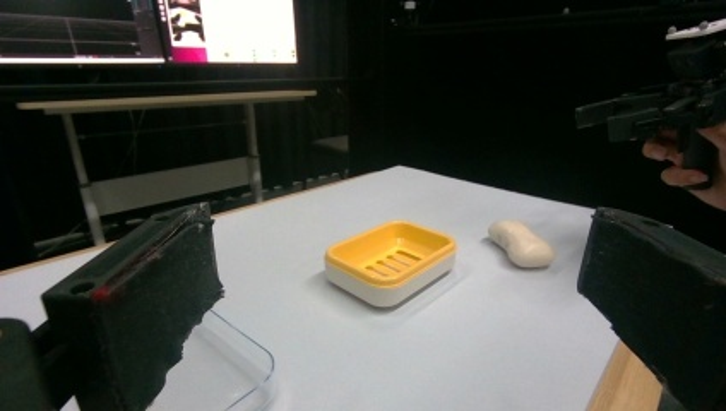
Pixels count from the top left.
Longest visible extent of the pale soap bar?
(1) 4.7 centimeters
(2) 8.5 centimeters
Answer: (2)
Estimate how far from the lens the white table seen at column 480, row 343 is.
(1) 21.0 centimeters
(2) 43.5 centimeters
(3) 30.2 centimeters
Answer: (3)
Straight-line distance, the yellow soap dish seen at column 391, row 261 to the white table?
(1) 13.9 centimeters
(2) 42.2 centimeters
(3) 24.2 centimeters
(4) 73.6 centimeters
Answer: (1)
